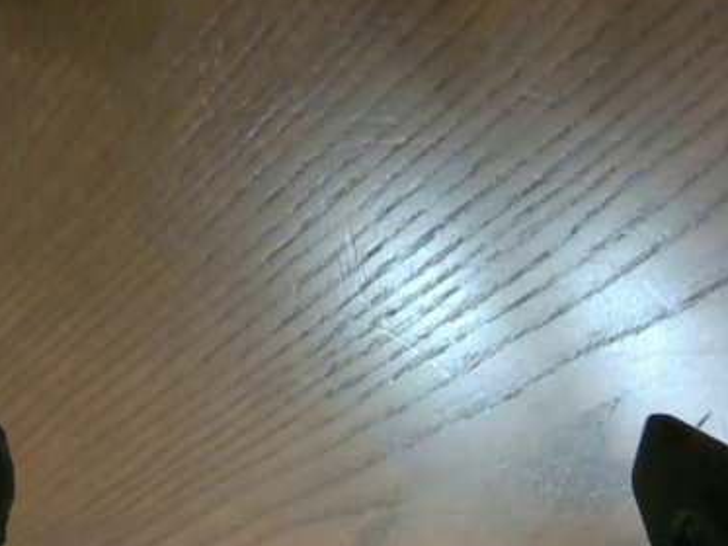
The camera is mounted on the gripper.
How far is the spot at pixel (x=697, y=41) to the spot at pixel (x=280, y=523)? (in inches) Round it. A string stretched from the spot at pixel (x=697, y=41) to the spot at pixel (x=280, y=523) would measure 7 in.
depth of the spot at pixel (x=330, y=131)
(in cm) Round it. Looking through the camera, the spot at pixel (x=330, y=131) is about 14 cm away.
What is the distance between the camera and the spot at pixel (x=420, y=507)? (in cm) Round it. The distance from the camera to the spot at pixel (x=420, y=507) is 20 cm.
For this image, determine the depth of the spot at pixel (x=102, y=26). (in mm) Along the camera's viewing axis, the spot at pixel (x=102, y=26) is 129 mm out.
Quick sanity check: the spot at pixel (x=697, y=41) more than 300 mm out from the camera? nope
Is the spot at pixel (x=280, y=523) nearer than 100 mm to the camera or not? nope
